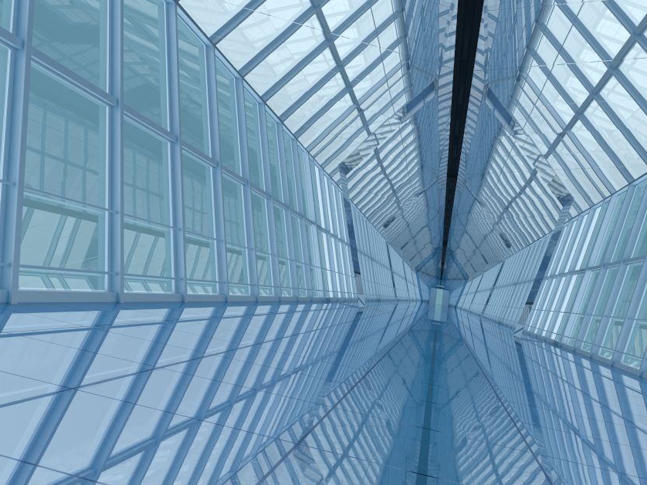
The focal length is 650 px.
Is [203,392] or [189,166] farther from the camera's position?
[189,166]

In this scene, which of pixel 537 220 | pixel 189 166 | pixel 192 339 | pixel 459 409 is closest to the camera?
pixel 459 409

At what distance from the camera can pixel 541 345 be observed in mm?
18030

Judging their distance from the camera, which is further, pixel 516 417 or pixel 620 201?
pixel 620 201

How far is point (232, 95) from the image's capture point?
33964mm

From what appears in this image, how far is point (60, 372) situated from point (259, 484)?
58.8 inches

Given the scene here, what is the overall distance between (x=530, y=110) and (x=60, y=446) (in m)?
9.67

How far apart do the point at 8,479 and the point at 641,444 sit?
157 inches

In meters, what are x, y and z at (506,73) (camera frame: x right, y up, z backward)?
(2.50, 2.23, -8.68)

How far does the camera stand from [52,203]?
36366 mm

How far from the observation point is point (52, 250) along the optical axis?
35.6m

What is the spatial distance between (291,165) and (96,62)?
47.1 ft

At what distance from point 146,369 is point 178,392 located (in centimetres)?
50

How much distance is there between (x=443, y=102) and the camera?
10.3 metres

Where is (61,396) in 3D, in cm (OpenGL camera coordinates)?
(-106, -60, -293)

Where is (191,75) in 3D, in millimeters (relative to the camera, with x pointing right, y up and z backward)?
(-7279, 8899, -35070)

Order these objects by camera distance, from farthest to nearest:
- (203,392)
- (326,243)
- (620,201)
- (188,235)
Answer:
(620,201), (188,235), (326,243), (203,392)

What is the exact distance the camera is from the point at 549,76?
8.86 metres

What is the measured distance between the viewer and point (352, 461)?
9.30 feet

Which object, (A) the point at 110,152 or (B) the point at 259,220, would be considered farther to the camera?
(B) the point at 259,220

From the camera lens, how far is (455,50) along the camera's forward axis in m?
8.23

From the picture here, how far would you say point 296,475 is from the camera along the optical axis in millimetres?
2506

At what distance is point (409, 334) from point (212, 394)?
8.80m
